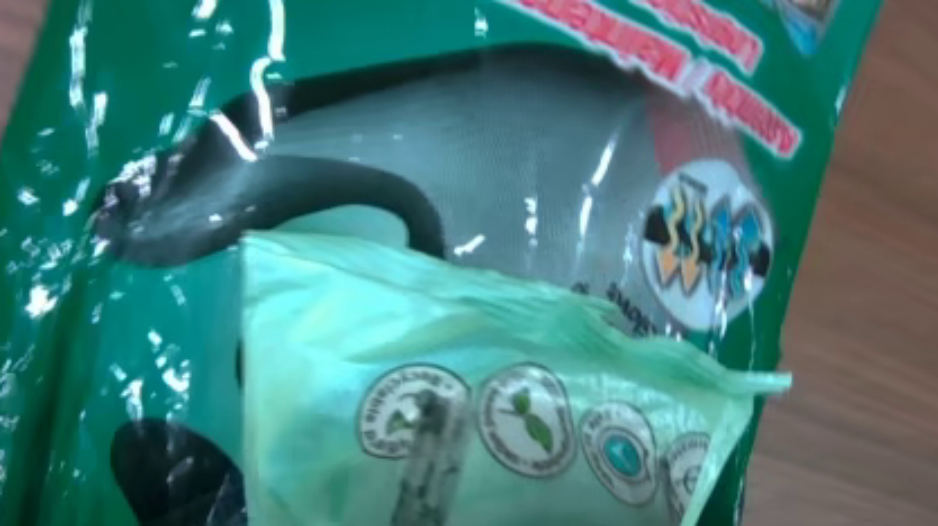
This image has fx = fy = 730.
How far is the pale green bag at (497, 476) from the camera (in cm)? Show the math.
Actual size ≈ 6.7 cm
Opposite edges: (246, 476), (714, 476)
Size in pixels = 714 − 246 = 468 px
Depth = focal length × actual size / size in pixels = 730 × 6.7 / 468 = 10.5 cm
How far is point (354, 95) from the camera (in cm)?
11.4
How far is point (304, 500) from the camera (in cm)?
9.5
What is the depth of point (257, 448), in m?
0.10
